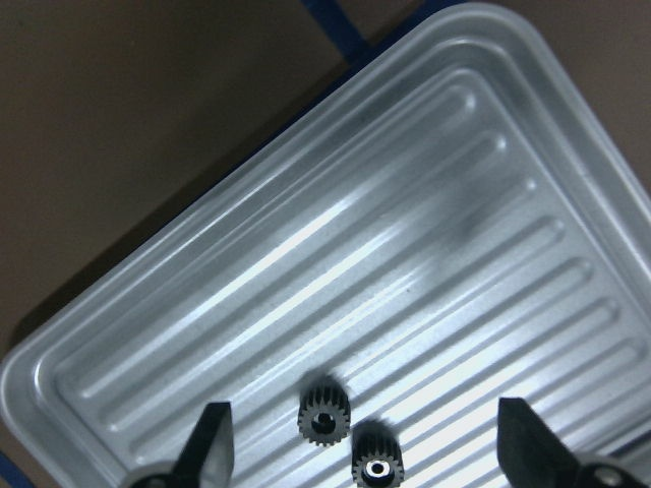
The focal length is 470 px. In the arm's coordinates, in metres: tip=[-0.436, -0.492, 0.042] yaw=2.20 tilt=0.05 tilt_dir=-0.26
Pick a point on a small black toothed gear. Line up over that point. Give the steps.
Small black toothed gear: pixel (323, 412)
Where the gripper would land: (359, 362)
Offset right in the image ≈ -0.016 m
Offset up in the image ≈ -0.020 m
Image right, in the arm's axes = (cos(yaw), sin(yaw)) = (cos(2.20), sin(2.20)) = (-0.589, 0.808)
Image up, in the arm's axes = (-sin(yaw), cos(yaw)) = (-0.808, -0.589)
Move = offset right · image right + offset up · image up = -0.016 · (-0.589, 0.808) + (-0.020) · (-0.808, -0.589) = (0.026, -0.001) m
New position = tip + move = (-0.436, -0.492) + (0.026, -0.001) = (-0.410, -0.493) m
Distance to move = √(0.026² + (-0.001)²) = 0.026 m
Lined up already (within 0.02 m)? 0.026 ≥ 0.02, so no
